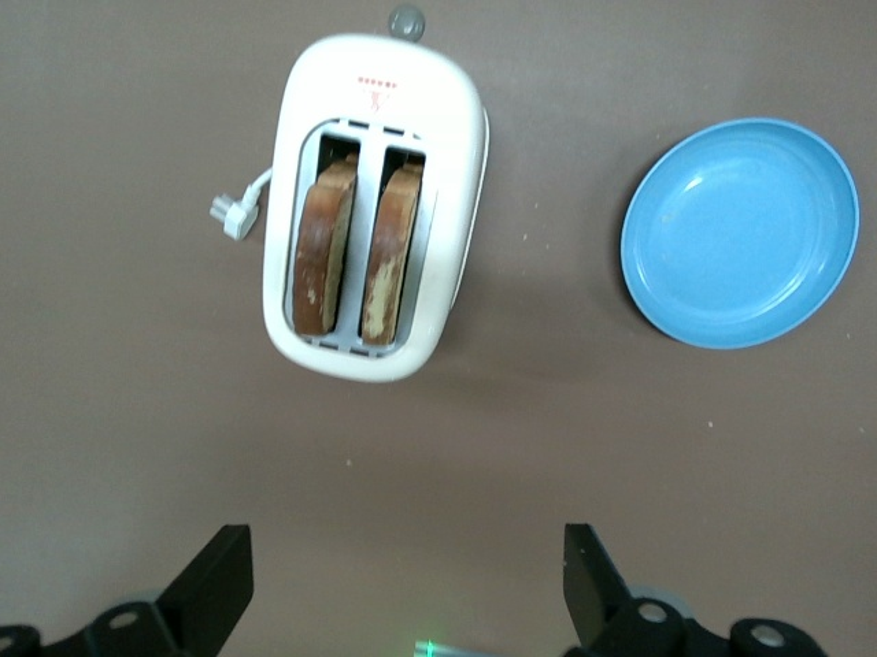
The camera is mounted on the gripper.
Operator: Where is the slice seen at (391, 238) vertically relative to where my hand is pointing, in the wrist camera image? [centimetres]
Robot: 10.3 cm up
Operator: Is the target, the slice seen at (391, 238), left or right of where the fingers are?
Robot: left
Operator: Advance the TCP 20 cm along its approach direction: would it remain short of the blue plate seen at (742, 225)?
Robot: yes
Operator: Estimate the sideways and vertical offset of the blue plate from the gripper's line of sight. [centimetres]
Robot: 27.4 cm right / 13.2 cm up
Operator: how far forward must the claw go to be level with the slice seen at (391, 238)
[centimetres]
Robot: 13.6 cm
